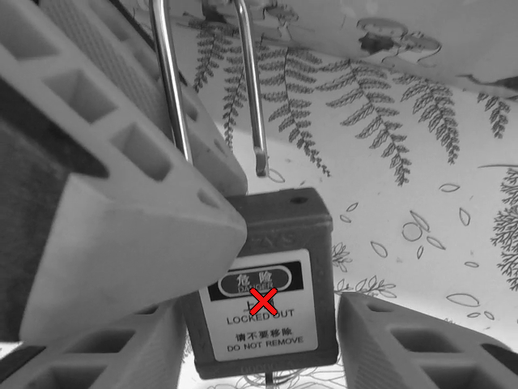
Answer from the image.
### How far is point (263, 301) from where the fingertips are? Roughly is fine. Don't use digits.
two centimetres

